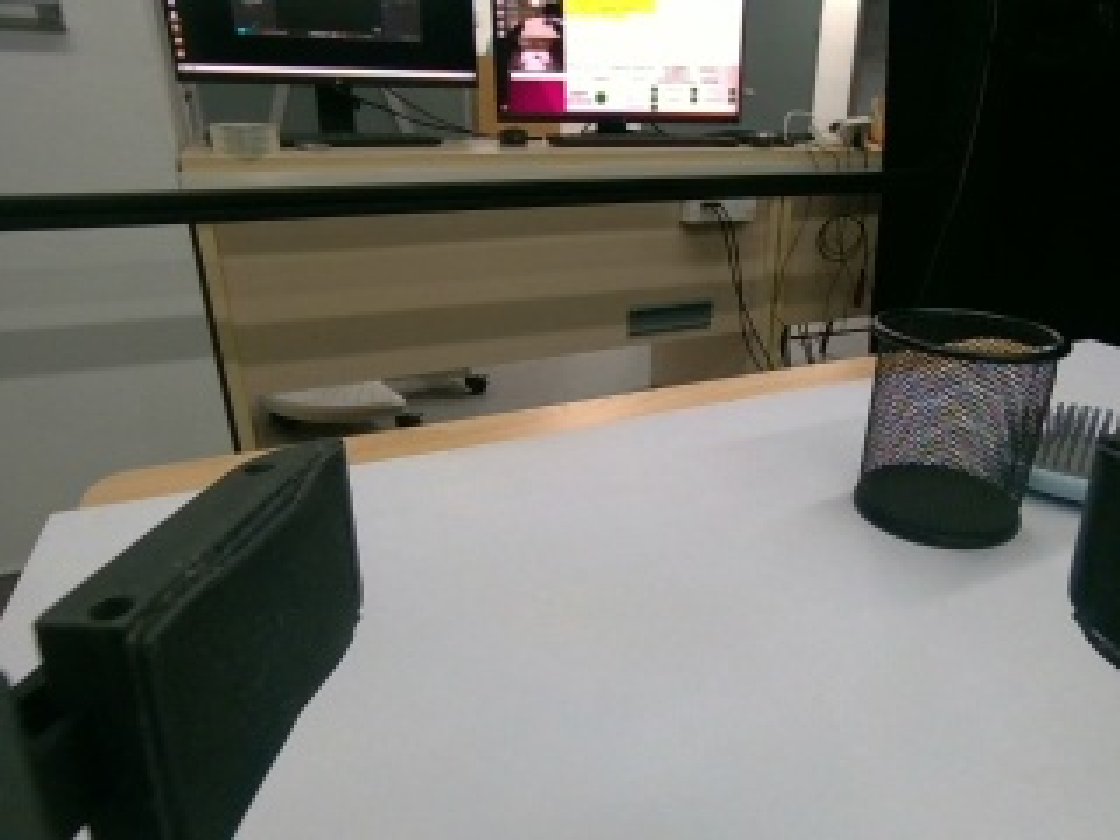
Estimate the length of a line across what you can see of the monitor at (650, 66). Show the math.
Real span ≈ 59.7 cm
Edges: (495, 66), (740, 66)
Apparent span = 740 - 495 = 245 px
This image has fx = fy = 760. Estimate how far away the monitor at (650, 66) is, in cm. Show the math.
Distance from the camera = focal length * real span / apparent span = 760 * 59.7 / 245 = 185.2 cm
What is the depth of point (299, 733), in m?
0.25
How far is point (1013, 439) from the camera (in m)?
0.35
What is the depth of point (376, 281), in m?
1.41
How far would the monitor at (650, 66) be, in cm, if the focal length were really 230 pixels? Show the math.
Distance from the camera = focal length * real span / apparent span = 230 * 59.7 / 245 = 56.0 cm
